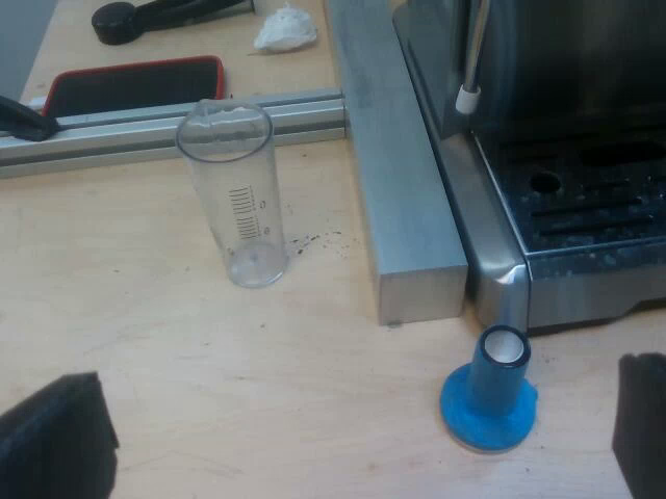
The photo places the blue tamper at [491, 390] at a depth of 30.5 centimetres.
From where the picture was taken, the crumpled white tissue at [283, 29] is about 58.0 centimetres away.
The distance of the crumpled white tissue at [283, 29] from the aluminium rail at [125, 130] is about 18.6 centimetres.
